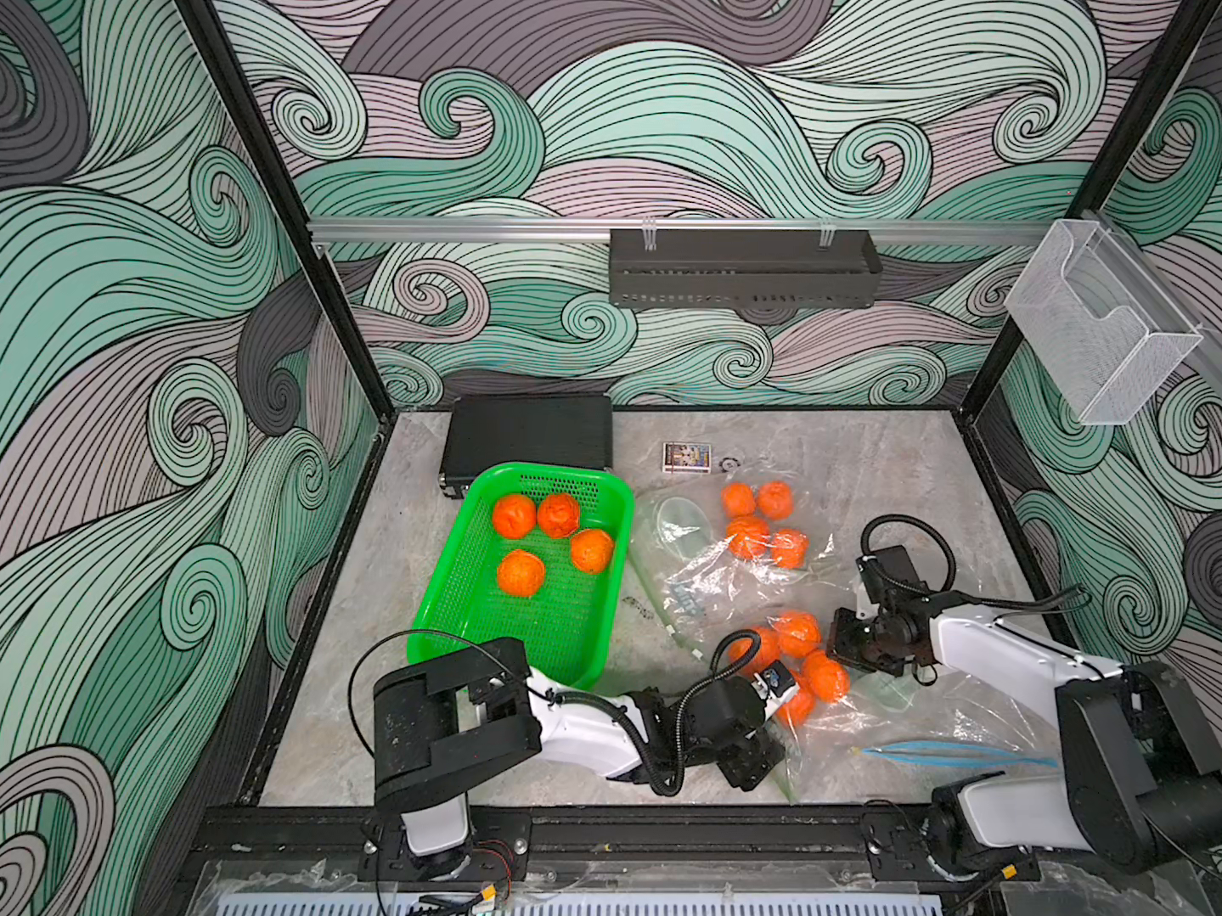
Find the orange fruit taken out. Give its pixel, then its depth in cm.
(514, 515), 98.7 cm
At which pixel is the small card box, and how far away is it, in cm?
(678, 458), 113.5 cm
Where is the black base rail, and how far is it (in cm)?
(498, 840), 74.2 cm
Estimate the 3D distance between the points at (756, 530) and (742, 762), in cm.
35.0
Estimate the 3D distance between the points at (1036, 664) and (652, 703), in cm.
36.2
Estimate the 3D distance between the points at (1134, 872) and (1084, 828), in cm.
4.0
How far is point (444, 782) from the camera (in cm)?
43.7
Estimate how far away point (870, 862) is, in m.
0.74
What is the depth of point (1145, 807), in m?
0.42
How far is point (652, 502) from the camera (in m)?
1.04
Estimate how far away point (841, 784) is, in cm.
80.0
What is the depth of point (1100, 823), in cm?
44.7
